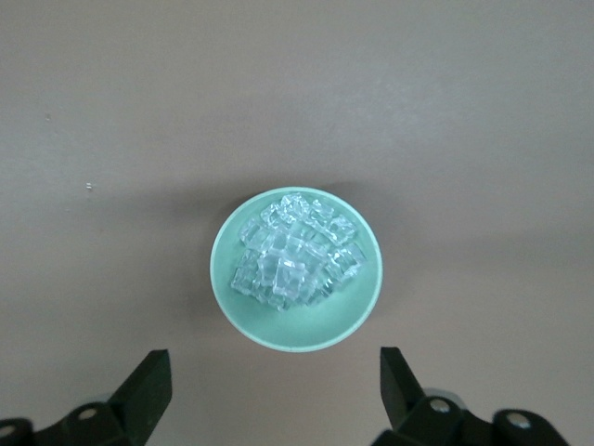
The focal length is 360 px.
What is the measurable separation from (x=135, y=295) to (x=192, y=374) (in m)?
0.099

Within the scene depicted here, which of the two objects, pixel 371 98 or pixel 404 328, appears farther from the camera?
pixel 404 328

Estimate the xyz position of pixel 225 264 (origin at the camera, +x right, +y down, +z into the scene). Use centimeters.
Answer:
(-5.9, 3.2, 28.8)

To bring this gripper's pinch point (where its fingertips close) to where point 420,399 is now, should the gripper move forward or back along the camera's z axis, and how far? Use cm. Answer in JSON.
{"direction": "back", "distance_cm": 5.2}

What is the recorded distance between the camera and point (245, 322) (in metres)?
0.295

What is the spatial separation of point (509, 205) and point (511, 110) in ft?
0.266

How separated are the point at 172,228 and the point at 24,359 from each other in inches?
8.41

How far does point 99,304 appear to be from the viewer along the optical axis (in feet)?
1.142

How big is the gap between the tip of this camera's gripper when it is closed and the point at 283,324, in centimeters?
14.4

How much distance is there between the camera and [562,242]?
1.045ft

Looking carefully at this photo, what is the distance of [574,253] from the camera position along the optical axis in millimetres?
320

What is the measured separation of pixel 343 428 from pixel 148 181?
309mm

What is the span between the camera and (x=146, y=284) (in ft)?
1.123

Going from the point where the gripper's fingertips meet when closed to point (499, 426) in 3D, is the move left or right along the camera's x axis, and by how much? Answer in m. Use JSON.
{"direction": "right", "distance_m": 0.064}

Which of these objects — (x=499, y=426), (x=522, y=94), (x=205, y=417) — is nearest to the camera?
(x=499, y=426)

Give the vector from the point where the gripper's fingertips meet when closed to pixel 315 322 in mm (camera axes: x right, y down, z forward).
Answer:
(24, 24, 142)

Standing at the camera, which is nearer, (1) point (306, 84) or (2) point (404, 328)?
(1) point (306, 84)

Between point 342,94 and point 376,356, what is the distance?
244 millimetres

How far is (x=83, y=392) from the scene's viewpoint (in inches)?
14.48

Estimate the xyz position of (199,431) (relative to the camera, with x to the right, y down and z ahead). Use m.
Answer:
(-0.104, 0.216, 0.371)

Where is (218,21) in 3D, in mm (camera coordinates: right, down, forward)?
(-67, -167, 295)

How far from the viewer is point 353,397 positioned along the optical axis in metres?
0.356

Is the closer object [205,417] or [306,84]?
[306,84]

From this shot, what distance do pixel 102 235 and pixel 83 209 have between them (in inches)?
1.15

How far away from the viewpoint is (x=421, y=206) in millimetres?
317

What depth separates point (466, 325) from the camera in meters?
0.337

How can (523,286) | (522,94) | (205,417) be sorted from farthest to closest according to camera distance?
(205,417)
(523,286)
(522,94)
